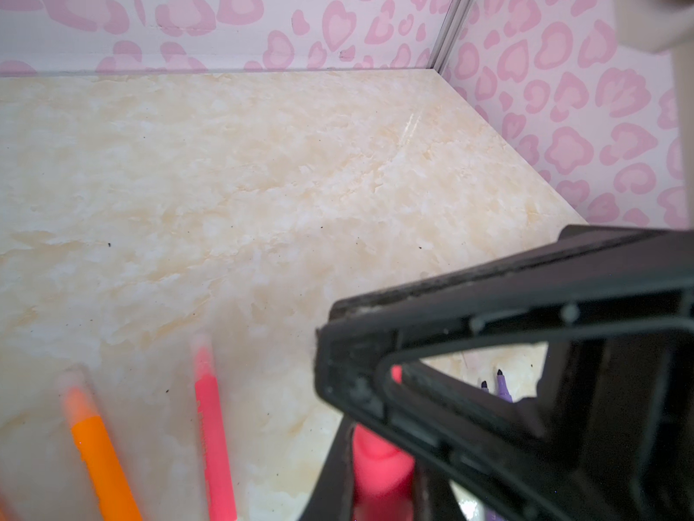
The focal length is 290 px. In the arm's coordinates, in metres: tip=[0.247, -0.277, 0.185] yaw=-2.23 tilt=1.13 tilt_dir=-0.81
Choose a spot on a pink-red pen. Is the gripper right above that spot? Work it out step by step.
Pink-red pen: at (381, 455)
Spot straight below the gripper: (307, 468)
Offset right in the image ~ -0.008 m (measured parallel to the ground, though from here the point appears right of the landing spot)
Offset up in the image ~ -0.009 m (measured parallel to the ground, though from here the point appears above the landing spot)
Image right, in the arm's axes = (cos(yaw), sin(yaw)) = (cos(-2.23), sin(-2.23)) = (-0.612, -0.790)
Image up, in the arm's axes = (-sin(yaw), cos(yaw)) = (0.790, -0.612)
Move = offset right * image right + offset up * image up = -0.008 * (-0.612, -0.790) + (-0.009) * (0.790, -0.612) = (-0.002, 0.012) m
Target = tip + move = (0.247, -0.277) + (-0.002, 0.012) = (0.245, -0.265) m
Distance to move = sqrt((-0.002)**2 + 0.012**2) = 0.012 m
Lined up (within 0.02 m)? 0.012 < 0.02, so yes
